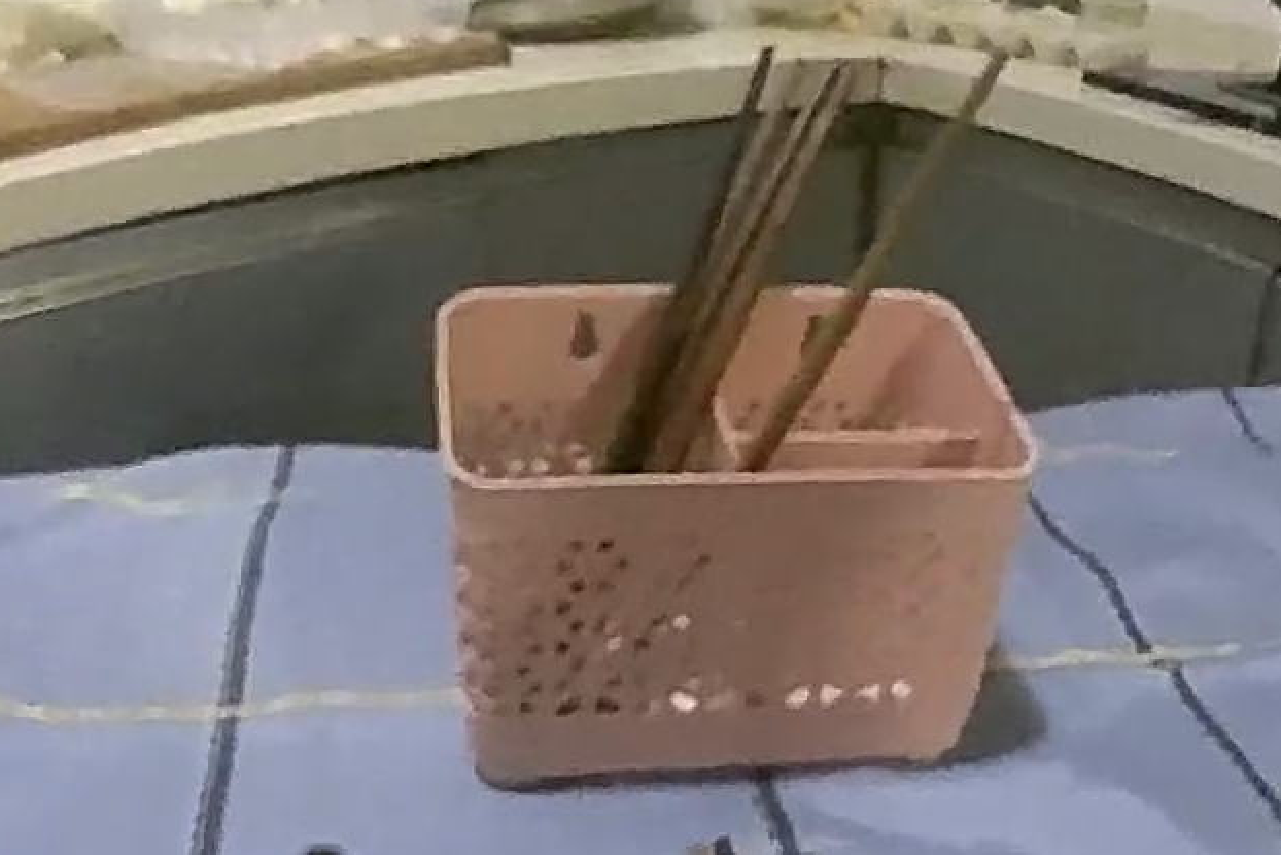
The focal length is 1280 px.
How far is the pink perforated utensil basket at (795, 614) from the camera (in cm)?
34.9
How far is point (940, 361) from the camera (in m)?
0.392
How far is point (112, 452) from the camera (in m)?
0.734
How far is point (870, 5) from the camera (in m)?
1.056
